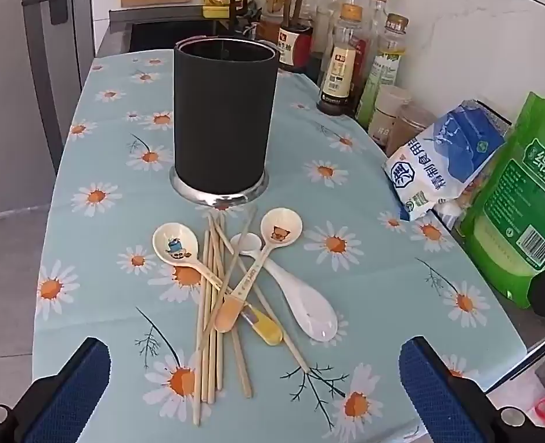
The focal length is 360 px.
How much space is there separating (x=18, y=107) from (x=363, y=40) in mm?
1368

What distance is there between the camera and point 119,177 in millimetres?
416

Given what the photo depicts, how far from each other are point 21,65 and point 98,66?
0.723 m

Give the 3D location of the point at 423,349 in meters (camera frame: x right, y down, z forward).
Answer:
(0.047, 0.038, 0.098)

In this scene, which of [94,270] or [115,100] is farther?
[115,100]

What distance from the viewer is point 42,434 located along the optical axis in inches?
2.37

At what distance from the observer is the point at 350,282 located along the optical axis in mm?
344

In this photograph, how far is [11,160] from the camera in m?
1.304

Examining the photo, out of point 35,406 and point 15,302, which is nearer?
point 35,406

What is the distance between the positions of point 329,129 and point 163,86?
1.059 feet

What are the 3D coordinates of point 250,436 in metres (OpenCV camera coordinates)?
(-0.015, 0.154, 0.225)

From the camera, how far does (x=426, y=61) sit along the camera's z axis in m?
0.494

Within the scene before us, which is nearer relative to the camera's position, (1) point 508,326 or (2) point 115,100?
(1) point 508,326

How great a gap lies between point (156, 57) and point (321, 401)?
2.629 ft

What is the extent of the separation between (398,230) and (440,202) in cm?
7.8

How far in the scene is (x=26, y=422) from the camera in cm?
5.9

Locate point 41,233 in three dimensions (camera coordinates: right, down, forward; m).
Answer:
(-1.090, 0.041, 1.447)

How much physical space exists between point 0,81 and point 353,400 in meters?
1.574

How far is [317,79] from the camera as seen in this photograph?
28.03 inches

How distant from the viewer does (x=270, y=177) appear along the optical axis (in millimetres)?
452

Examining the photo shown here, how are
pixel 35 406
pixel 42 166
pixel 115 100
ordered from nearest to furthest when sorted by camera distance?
pixel 35 406
pixel 115 100
pixel 42 166

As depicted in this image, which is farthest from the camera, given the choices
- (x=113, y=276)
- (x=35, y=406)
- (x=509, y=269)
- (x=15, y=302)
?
(x=15, y=302)

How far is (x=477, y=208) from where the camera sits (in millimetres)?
400
